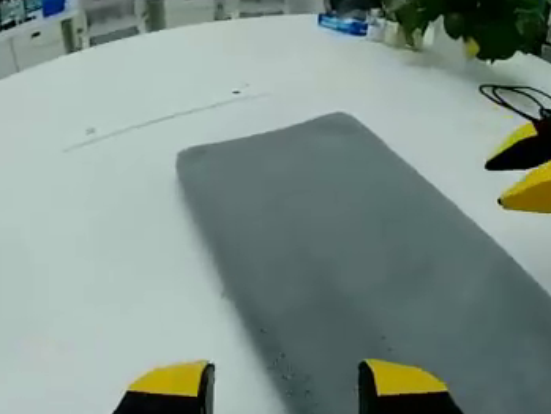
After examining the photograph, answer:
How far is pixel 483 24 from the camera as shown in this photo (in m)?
0.493

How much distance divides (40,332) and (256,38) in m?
0.730

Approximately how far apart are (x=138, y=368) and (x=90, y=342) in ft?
0.125

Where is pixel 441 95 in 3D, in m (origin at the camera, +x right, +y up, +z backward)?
(0.275, 0.190, -0.493)

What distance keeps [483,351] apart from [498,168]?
12.8cm

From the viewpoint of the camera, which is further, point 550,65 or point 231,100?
point 550,65

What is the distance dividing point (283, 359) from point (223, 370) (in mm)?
34

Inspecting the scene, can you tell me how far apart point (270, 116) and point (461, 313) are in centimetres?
29.9

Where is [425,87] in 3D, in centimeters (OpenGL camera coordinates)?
(25.8, 21.0, -51.8)

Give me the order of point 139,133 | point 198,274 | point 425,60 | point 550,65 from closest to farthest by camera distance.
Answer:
1. point 198,274
2. point 139,133
3. point 425,60
4. point 550,65

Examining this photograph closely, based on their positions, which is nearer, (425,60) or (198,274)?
(198,274)

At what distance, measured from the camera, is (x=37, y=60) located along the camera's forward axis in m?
1.765

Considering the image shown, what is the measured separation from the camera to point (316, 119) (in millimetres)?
388

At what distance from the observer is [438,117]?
0.423 m

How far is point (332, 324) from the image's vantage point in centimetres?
18.8

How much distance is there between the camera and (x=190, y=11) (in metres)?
2.208

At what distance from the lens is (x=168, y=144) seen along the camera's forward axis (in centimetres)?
34.1

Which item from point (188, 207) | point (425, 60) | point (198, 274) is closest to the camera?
point (198, 274)

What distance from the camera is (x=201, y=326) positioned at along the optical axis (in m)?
0.187

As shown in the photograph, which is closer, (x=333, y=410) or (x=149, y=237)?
(x=333, y=410)

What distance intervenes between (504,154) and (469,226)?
0.267 feet

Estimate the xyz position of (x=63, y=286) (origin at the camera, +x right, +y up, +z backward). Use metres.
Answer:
(-0.152, -0.055, -0.200)

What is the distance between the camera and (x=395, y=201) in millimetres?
277
